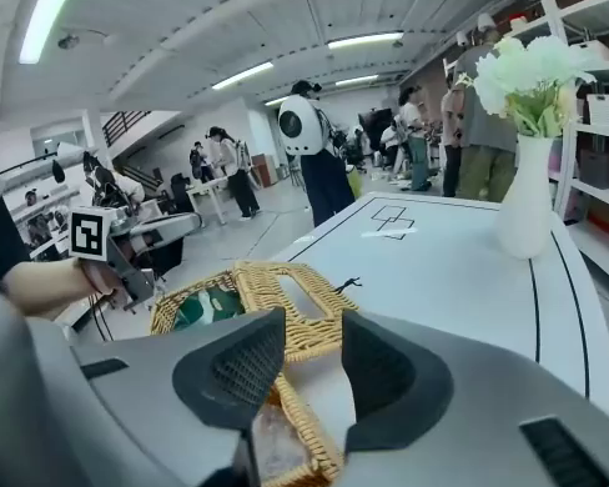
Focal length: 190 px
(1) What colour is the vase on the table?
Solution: The vase is white.
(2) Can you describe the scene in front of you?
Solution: I see a white table with a wicker basket at its edge and a vase of pale flowers on the right, with my gripper's dark-padded fingers in the foreground. A person's arm with another gripper device carrying a black-and-white marker is on the left. Behind the table, several people are standing in a bright room with shelves and strip lights.
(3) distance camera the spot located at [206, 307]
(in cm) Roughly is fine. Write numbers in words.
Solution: Twenty-two centimetres
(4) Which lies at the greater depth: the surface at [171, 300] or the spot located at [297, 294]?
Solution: The spot located at [297, 294]
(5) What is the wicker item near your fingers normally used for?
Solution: It is a basket, normally used for holding or carrying things.
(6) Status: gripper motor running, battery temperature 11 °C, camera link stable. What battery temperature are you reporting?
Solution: 11 °C.
